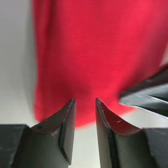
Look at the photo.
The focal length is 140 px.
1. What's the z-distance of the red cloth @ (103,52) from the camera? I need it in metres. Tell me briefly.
Relative to the camera, the red cloth @ (103,52) sits at a depth of 0.161 m.
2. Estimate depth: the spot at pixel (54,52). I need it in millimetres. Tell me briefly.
Along the camera's viewing axis, the spot at pixel (54,52) is 138 mm out.
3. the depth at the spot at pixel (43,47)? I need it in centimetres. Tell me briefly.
From where the picture was taken, the spot at pixel (43,47) is about 13.2 cm away.
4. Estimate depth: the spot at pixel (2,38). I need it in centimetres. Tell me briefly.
The spot at pixel (2,38) is at a depth of 12.0 cm.
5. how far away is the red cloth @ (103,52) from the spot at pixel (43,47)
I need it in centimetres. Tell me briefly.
The estimated distance from the red cloth @ (103,52) to the spot at pixel (43,47) is 6.9 cm.
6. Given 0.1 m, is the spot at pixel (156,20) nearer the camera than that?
No
